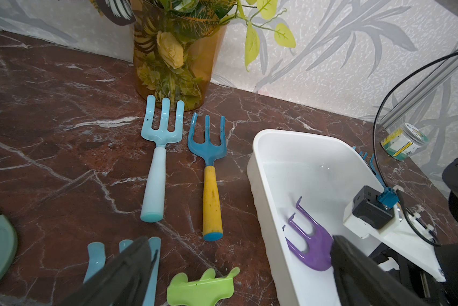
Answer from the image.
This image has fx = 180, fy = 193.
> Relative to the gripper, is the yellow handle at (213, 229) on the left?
yes
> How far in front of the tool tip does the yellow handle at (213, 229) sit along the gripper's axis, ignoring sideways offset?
3.7 in
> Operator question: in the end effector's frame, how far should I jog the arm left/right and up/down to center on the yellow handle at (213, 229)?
left by 1.3 in, then down by 4.1 in
